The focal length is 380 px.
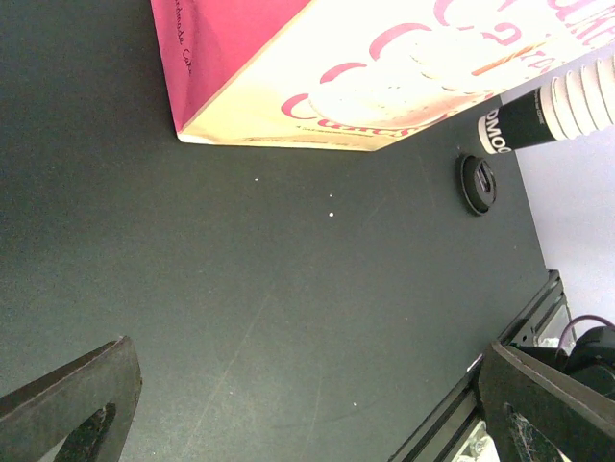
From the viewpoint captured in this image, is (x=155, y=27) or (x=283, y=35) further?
(x=155, y=27)

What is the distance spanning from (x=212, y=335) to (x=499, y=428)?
19.3 centimetres

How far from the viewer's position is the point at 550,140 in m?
0.530

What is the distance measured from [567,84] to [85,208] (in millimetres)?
567

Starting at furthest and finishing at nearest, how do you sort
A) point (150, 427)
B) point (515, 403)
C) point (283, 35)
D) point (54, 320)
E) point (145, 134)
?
point (145, 134), point (150, 427), point (54, 320), point (283, 35), point (515, 403)

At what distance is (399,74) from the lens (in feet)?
0.658

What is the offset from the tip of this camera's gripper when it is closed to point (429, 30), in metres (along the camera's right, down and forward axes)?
(0.053, -0.124, 0.072)

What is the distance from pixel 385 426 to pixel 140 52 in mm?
356

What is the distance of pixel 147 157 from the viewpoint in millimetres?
236

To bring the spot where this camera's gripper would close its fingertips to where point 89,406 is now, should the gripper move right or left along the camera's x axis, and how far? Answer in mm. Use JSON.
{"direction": "left", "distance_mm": 45}

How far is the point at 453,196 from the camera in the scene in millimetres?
490

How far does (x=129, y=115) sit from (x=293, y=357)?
0.661ft

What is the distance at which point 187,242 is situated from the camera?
9.64 inches

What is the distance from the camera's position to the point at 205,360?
0.239 meters

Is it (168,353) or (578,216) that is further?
(578,216)

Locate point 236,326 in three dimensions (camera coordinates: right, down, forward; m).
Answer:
(-0.049, 0.064, 0.258)

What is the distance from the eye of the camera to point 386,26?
163 millimetres

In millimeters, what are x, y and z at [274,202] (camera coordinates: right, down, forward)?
(-27, -24, 296)

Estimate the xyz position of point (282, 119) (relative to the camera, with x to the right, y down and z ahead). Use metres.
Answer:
(-0.016, -0.073, 0.242)

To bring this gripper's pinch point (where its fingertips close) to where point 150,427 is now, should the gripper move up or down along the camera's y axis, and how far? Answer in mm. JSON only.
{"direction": "down", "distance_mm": 77}

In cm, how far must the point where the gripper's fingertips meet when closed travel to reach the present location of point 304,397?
21.0

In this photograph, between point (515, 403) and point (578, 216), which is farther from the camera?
point (578, 216)

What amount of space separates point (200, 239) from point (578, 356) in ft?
1.425

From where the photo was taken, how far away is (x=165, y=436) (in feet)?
0.711

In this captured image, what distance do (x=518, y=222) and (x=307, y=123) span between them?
51.9 cm

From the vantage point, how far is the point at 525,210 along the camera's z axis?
2.160 ft

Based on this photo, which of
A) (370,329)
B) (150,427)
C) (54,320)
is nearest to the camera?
(54,320)
